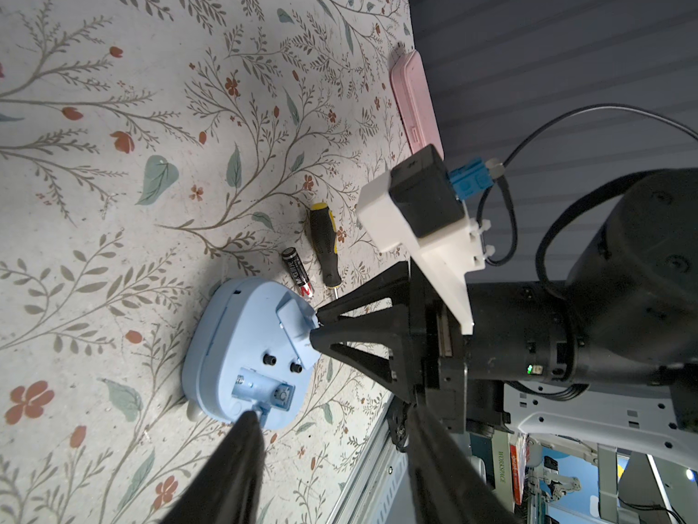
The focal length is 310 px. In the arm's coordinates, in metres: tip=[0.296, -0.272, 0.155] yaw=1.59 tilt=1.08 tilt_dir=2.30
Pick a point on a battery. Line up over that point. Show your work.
Battery: at (291, 259)
Going straight down, the gripper lands at: (131, 366)
Gap right in the image ~ 0.116 m
Gap up in the image ~ 0.066 m
Image right, in the arm's axes = (cos(yaw), sin(yaw)) = (cos(1.59), sin(1.59)) = (-0.019, 1.000)
Image up, in the arm's axes = (-sin(yaw), cos(yaw)) = (-1.000, -0.019)
Move = gap right * image right + gap up * image up = 0.116 * (-0.019, 1.000) + 0.066 * (-1.000, -0.019) = (-0.068, 0.115) m
New position = tip + move = (0.296, -0.272) + (-0.068, 0.115) = (0.228, -0.157) m
Distance to move = sqrt((-0.068)**2 + 0.115**2) = 0.134 m
Lined up already (within 0.02 m)? 0.134 >= 0.02, so no
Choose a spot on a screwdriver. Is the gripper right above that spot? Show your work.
Screwdriver: at (322, 224)
Going straight down, the gripper lands at: (131, 366)
Gap right in the image ~ 0.145 m
Gap up in the image ~ 0.098 m
Image right, in the arm's axes = (cos(yaw), sin(yaw)) = (cos(1.59), sin(1.59)) = (-0.019, 1.000)
Image up, in the arm's axes = (-sin(yaw), cos(yaw)) = (-1.000, -0.019)
Move = gap right * image right + gap up * image up = 0.145 * (-0.019, 1.000) + 0.098 * (-1.000, -0.019) = (-0.101, 0.143) m
New position = tip + move = (0.296, -0.272) + (-0.101, 0.143) = (0.195, -0.129) m
Distance to move = sqrt((-0.101)**2 + 0.143**2) = 0.175 m
Lined up (within 0.02 m)? 0.175 >= 0.02, so no
